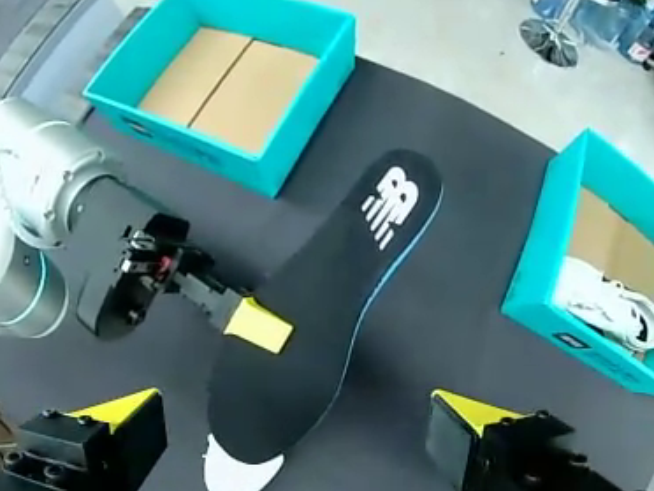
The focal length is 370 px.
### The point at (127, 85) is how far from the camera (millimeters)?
578 mm, roughly.

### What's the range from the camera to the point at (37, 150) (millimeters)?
That's 231 mm.

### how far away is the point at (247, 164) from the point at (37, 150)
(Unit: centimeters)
I get 27.6 cm.

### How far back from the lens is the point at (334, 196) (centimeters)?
57.9 cm from the camera.

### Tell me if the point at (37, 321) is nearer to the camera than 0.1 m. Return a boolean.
false

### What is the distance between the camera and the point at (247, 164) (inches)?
It's 18.6 in away.

